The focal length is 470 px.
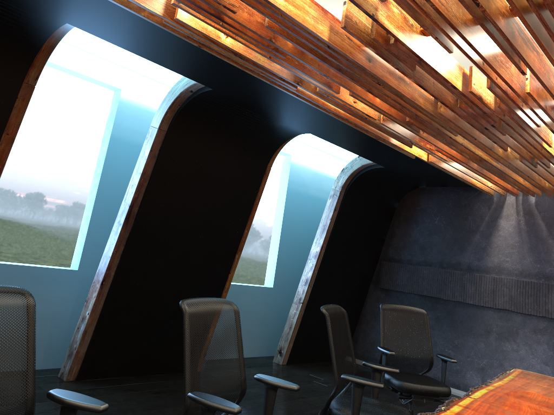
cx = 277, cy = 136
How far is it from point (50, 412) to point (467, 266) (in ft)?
19.2

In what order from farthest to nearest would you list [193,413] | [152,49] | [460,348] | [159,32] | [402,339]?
1. [460,348]
2. [402,339]
3. [152,49]
4. [159,32]
5. [193,413]

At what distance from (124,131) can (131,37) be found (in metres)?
2.48

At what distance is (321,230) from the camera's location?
7.29m

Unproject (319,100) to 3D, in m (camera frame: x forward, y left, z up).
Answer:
(4.32, -0.39, 0.32)

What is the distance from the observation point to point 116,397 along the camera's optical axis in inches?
180

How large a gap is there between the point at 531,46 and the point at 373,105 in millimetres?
1380

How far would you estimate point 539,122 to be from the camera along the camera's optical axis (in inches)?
157

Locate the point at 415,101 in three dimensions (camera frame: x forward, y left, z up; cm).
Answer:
(388, -113, 29)

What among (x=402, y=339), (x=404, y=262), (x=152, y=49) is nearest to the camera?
(x=152, y=49)

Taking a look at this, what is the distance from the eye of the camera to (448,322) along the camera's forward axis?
7.24 meters

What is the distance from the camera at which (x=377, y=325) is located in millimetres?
7994

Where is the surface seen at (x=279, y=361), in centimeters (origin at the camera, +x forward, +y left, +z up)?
(713, -4, -339)

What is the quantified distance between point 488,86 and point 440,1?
1.12 m

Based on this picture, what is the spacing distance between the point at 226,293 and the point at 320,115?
2.70 m

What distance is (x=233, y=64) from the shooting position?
12.1 feet

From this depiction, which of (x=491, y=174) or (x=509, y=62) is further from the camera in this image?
(x=491, y=174)

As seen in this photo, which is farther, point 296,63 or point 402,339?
point 402,339

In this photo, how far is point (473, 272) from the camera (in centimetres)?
719

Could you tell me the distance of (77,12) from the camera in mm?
3479

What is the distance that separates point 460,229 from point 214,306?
5701 mm

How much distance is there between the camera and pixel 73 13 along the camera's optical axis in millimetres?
3496

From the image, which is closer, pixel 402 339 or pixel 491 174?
pixel 402 339
